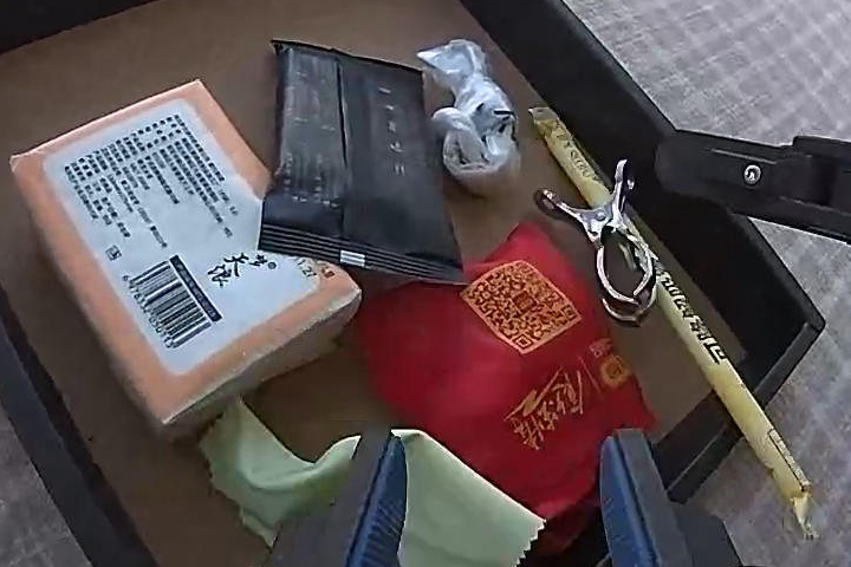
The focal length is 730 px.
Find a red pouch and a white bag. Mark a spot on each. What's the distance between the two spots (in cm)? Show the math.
Red pouch: pixel (520, 357), depth ≈ 26.4 cm
White bag: pixel (473, 119), depth ≈ 33.8 cm
Offset across the image ≈ 10.3 cm
Depth offset = 33.8 − 26.4 = 7.4 cm
Total distance = √(offset across the image² + depth offset²) = √(10.3² + 7.4²) = 12.7 cm
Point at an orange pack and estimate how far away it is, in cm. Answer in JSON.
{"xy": [164, 239], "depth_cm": 22.6}
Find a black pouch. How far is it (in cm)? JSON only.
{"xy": [353, 155], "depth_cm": 28.1}
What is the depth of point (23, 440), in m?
0.178
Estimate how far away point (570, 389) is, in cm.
27.1
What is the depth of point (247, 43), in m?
0.338
